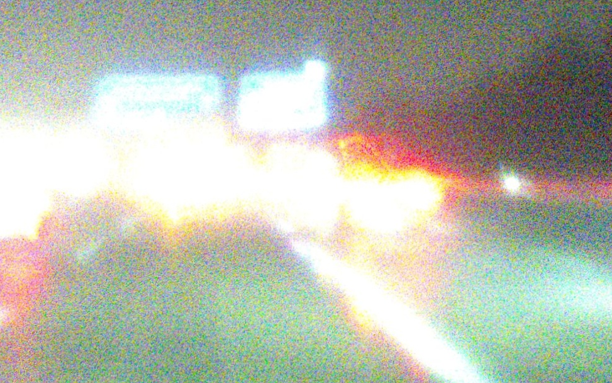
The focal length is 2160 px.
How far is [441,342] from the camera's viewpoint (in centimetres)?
1786

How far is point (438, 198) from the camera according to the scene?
41.0 m

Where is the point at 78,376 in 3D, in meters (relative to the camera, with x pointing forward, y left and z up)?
(14.58, 1.54, -1.25)

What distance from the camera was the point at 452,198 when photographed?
41017 mm

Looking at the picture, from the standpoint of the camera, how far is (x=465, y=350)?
653 inches

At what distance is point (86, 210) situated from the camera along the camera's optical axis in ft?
107

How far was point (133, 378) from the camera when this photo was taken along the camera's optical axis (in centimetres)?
1464

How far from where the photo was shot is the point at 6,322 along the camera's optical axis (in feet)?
65.9

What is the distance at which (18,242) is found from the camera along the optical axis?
32.4 meters

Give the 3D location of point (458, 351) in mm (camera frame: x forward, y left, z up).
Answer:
(16877, -1192, -1240)

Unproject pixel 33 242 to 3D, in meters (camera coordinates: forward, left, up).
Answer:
(32.47, 4.13, -0.76)

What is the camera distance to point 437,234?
41.1 m
